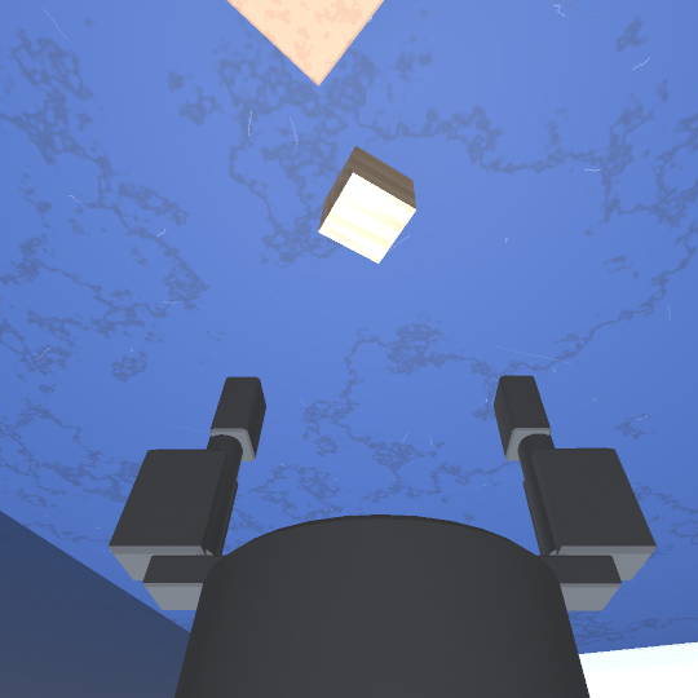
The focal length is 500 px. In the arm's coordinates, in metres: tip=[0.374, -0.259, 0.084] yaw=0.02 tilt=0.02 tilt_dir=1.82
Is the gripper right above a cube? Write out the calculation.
Cube: pixel (367, 206)
Spot straight below the gripper: (379, 233)
Offset right in the image ≈ -0.004 m
Offset up in the image ≈ 0.011 m
Image right, in the arm's axes = (cos(yaw), sin(yaw)) = (cos(0.02), sin(0.02)) = (1.000, 0.020)
Image up, in the arm's axes = (-sin(yaw), cos(yaw)) = (-0.020, 1.000)
Move = offset right * image right + offset up * image up = -0.004 * (1.000, 0.020) + 0.011 * (-0.020, 1.000) = (-0.004, 0.011) m
New position = tip + move = (0.374, -0.259) + (-0.004, 0.011) = (0.370, -0.248) m
Length of the move = sqrt((-0.004)^2 + 0.011^2) = 0.012 m
Lined up (within 0.02 m)? 0.012 < 0.02, so yes
